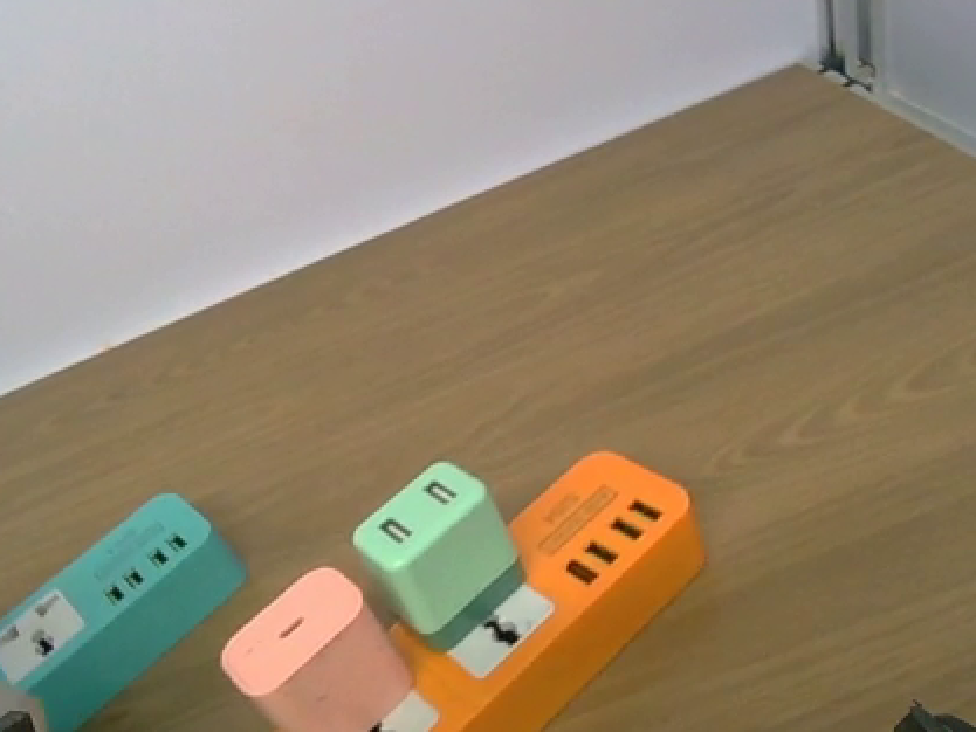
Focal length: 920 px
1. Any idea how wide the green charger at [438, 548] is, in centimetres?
Roughly 4.1 centimetres
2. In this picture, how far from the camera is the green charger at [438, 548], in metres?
Roughly 0.271 metres
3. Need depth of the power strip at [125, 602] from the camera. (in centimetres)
Roughly 35.7 centimetres
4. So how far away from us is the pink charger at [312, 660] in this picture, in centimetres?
Roughly 25.5 centimetres
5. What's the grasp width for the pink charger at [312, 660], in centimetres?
Roughly 4.7 centimetres
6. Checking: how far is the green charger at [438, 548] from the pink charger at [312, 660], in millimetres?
Roughly 49 millimetres
